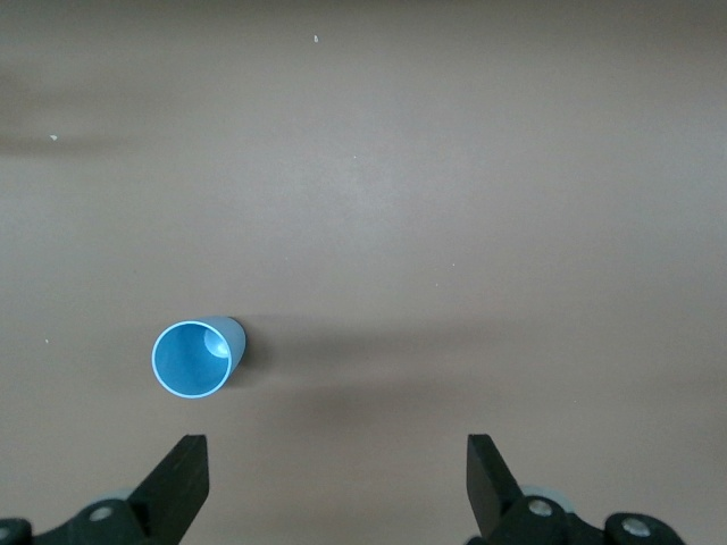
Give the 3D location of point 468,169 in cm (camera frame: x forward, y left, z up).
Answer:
(52.6, -12.2, 12.9)

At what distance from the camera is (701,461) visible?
0.565 m

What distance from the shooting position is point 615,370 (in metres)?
0.552

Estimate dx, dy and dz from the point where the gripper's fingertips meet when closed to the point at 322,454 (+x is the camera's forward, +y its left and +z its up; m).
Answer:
(0.394, 0.047, -0.163)

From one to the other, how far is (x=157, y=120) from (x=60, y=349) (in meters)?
0.306

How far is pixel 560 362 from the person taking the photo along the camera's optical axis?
1.806ft

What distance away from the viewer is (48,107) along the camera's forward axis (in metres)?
0.513

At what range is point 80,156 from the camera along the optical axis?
51.9 cm

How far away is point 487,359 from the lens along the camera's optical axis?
54.9 centimetres

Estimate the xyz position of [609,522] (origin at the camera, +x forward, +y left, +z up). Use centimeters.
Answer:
(9.8, -5.4, -5.5)

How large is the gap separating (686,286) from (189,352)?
605mm

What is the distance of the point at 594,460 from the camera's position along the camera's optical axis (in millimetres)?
563

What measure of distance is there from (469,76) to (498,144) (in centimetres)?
8.6

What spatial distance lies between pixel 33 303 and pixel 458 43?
23.67 inches

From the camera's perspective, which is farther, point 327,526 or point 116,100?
point 327,526

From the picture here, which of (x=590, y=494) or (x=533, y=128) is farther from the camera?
(x=590, y=494)

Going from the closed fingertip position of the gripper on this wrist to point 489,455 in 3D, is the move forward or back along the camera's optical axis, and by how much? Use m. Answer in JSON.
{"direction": "back", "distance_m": 0.033}

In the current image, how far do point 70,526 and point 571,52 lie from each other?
609 mm

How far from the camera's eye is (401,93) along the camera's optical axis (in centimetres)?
51.7

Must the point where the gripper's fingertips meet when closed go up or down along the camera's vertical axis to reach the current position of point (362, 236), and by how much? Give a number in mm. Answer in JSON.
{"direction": "up", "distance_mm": 111}

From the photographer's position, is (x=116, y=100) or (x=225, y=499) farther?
(x=225, y=499)

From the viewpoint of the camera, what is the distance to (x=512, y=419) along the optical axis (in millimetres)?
557

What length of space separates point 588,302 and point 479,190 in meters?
0.196

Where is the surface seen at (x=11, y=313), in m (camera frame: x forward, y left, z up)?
(0.537, 0.437, -0.045)

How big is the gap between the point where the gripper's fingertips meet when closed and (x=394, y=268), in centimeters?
38.2
